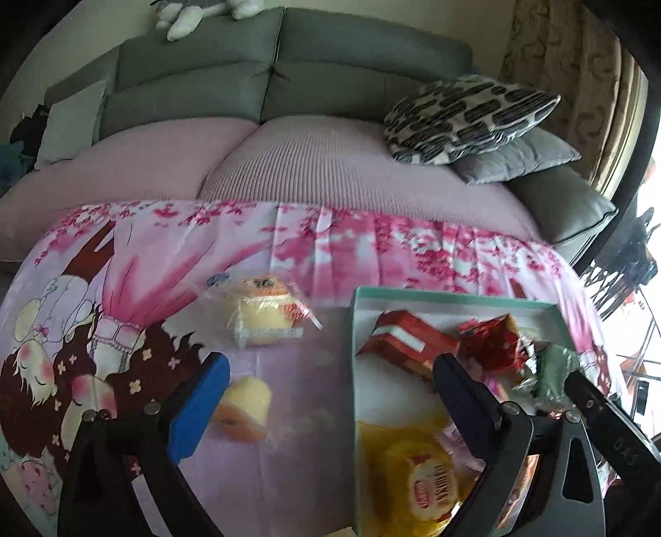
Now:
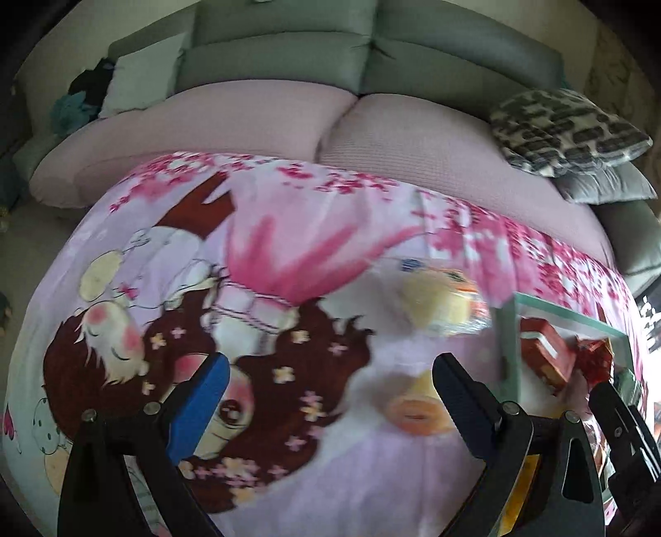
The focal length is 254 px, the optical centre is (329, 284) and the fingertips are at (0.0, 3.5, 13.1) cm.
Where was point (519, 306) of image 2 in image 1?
[364, 302]
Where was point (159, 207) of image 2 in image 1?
[65, 259]
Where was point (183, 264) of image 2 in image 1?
[75, 305]
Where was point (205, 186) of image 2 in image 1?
[98, 236]
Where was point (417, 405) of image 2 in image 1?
[224, 410]
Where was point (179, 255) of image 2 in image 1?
[73, 298]
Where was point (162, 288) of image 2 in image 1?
[63, 325]
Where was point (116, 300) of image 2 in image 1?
[36, 338]
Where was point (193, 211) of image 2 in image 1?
[86, 259]
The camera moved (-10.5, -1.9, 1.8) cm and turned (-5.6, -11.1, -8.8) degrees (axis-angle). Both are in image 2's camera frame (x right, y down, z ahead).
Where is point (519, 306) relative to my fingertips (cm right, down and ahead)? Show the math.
Match in image 1: (364, 302)
Lens distortion: too large to triangulate
Estimated depth ≈ 19.6 cm
Right of the camera ≈ 18.4 cm
Down from the camera ≈ 2.1 cm
Offset = (right, down, depth) − fingertips = (18.4, 2.1, 19.6) − (0.0, 3.5, 13.1) = (18.4, -1.4, 6.5) cm
Between the fingers? no
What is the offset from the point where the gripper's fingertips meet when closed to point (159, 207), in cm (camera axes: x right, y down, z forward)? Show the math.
Match in image 1: (65, 259)
Lens distortion: too large to triangulate
Estimated depth ≈ 24.1 cm
Right of the camera ≈ -20.1 cm
Down from the camera ≈ -9.0 cm
Offset = (right, down, depth) − fingertips = (-20.1, -9.0, 24.1) − (0.0, 3.5, 13.1) = (-20.1, -12.5, 11.0) cm
Between the fingers? no
